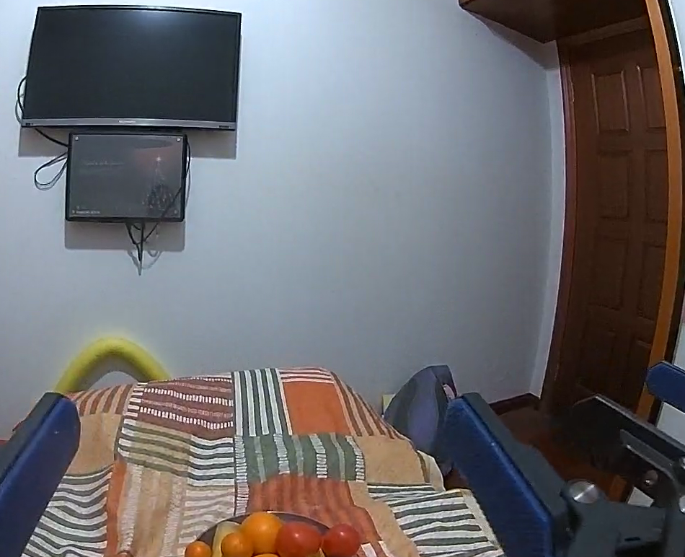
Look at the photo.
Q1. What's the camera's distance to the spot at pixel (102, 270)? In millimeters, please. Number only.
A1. 1312

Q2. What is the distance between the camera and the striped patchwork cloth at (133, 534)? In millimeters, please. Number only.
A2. 438

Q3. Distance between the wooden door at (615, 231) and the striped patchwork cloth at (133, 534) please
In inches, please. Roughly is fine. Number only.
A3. 86

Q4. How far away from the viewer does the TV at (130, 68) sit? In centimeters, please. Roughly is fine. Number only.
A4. 119

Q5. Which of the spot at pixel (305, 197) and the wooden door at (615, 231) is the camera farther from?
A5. wooden door at (615, 231)

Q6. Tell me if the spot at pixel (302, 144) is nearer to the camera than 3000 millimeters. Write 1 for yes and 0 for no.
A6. 1

